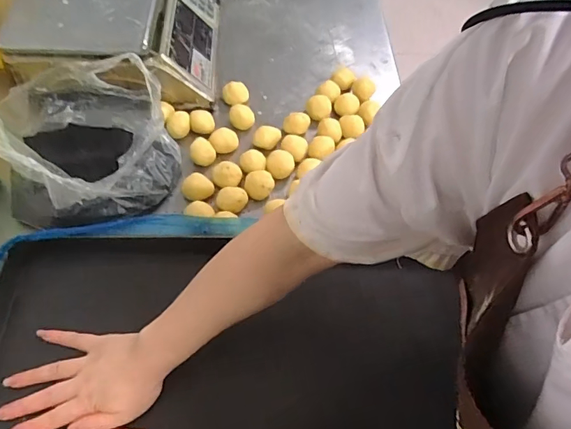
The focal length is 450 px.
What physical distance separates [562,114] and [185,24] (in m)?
0.702

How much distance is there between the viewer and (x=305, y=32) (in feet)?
2.955

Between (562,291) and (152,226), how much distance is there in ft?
1.569

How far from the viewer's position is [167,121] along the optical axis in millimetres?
742

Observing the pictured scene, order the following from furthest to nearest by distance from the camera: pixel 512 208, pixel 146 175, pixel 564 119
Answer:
1. pixel 146 175
2. pixel 512 208
3. pixel 564 119

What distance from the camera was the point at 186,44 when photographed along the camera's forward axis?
0.762m

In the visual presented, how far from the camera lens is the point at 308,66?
0.861 m

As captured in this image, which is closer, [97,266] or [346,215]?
[346,215]

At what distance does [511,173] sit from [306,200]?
159mm

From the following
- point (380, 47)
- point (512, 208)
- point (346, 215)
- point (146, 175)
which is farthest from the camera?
point (380, 47)

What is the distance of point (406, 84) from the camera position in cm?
30.7

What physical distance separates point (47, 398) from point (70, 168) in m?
0.332

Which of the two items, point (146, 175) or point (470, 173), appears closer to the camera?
point (470, 173)

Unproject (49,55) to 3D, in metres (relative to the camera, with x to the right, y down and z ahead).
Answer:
(-0.361, -0.243, 0.685)

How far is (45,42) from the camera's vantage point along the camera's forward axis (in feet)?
2.216

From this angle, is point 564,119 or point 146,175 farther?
point 146,175

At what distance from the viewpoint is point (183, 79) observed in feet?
2.386

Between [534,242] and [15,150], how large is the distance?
1.707 feet

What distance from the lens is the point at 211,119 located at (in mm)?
751

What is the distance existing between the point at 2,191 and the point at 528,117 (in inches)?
28.16

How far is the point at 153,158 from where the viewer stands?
2.173 ft

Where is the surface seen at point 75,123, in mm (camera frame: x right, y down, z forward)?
(-322, -139, 683)

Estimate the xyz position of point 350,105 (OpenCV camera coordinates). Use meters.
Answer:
(0.114, -0.192, 0.784)
